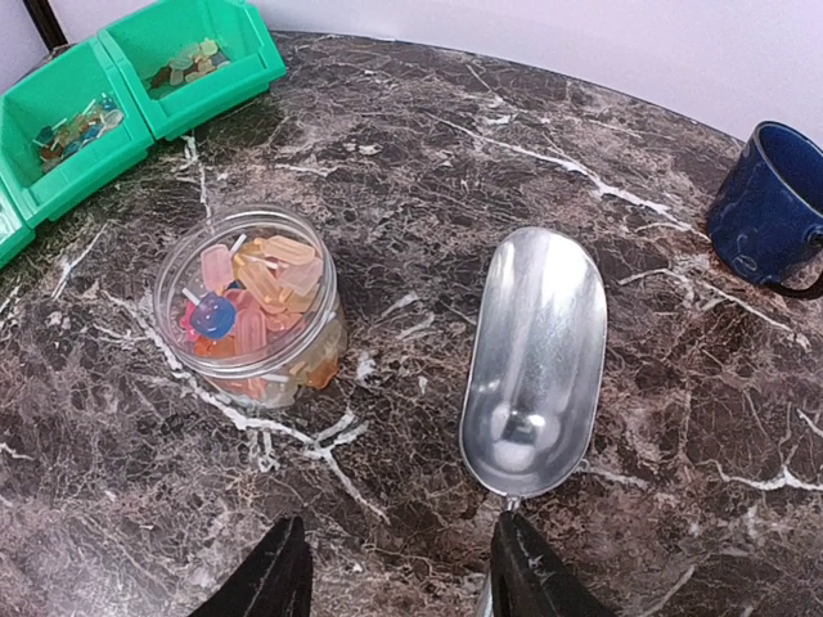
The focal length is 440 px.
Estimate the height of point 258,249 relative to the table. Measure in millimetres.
about 49 millimeters
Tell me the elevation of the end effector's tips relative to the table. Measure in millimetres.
about 104 millimeters
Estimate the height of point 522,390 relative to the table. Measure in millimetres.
about 44 millimeters
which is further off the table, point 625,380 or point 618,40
point 618,40
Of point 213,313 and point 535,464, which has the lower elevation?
point 535,464
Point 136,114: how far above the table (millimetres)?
about 49 millimeters
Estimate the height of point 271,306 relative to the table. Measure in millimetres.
about 51 millimeters
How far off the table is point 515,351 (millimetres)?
about 51 millimeters
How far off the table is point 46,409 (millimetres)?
about 0 millimeters
